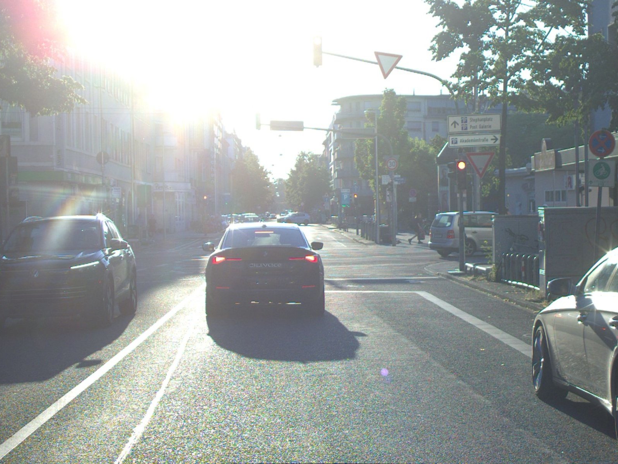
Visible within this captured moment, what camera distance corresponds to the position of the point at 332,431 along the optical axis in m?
9.42

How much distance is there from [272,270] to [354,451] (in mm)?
11284

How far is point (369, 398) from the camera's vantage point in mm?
11230

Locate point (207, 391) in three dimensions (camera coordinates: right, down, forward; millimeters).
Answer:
(-880, 1378, 11538)

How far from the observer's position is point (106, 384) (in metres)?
12.1

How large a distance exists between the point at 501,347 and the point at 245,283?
520 cm

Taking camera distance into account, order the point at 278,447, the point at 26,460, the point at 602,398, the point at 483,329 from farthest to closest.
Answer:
the point at 483,329, the point at 602,398, the point at 278,447, the point at 26,460

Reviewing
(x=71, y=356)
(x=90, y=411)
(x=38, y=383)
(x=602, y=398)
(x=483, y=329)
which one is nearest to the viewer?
(x=602, y=398)

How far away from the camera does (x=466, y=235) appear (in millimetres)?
47086

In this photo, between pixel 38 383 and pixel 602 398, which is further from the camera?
pixel 38 383

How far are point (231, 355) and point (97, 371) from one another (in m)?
1.83

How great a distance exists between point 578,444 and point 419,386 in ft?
10.3

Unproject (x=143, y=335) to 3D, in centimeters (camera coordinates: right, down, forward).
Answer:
(-219, 135, 1750)

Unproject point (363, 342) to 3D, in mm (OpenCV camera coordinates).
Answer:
(669, 1342, 16275)

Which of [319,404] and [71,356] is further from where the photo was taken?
[71,356]

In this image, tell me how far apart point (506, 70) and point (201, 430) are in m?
23.0

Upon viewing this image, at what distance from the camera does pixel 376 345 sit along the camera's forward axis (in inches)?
631

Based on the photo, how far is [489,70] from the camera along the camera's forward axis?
30469mm

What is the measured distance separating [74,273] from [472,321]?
5946 millimetres

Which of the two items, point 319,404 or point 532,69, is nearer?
point 319,404

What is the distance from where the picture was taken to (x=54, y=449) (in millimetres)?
8781

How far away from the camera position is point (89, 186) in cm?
6362

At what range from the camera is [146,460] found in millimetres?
8242
